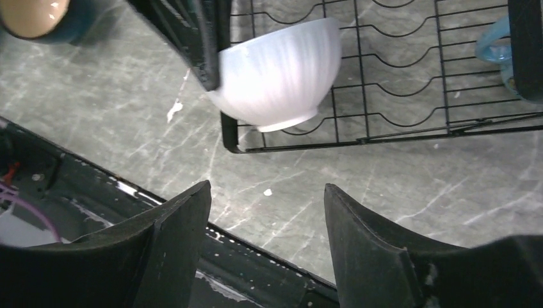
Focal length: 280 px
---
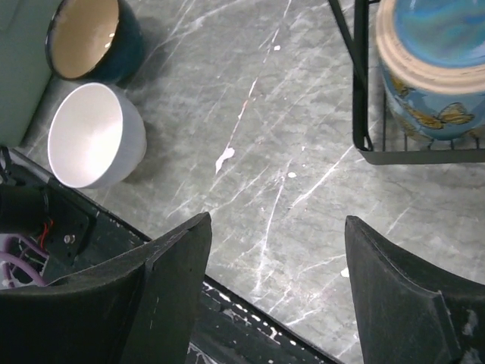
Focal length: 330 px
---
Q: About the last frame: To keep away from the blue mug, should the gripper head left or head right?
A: right
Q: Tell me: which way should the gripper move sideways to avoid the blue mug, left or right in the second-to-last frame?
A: left
